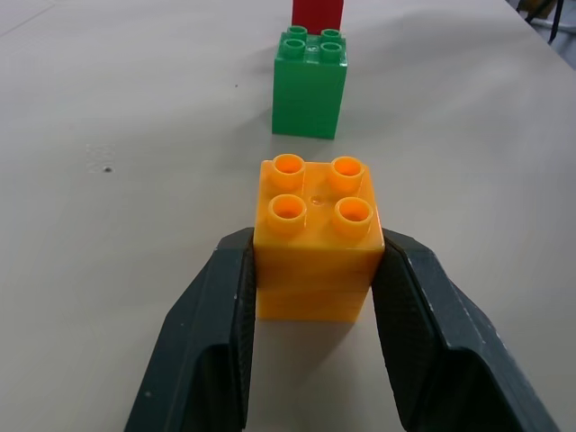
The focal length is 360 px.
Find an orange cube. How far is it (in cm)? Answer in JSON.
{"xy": [314, 235], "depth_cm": 8.5}
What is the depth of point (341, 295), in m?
0.100
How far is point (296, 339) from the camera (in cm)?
9.5
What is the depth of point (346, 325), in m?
0.096
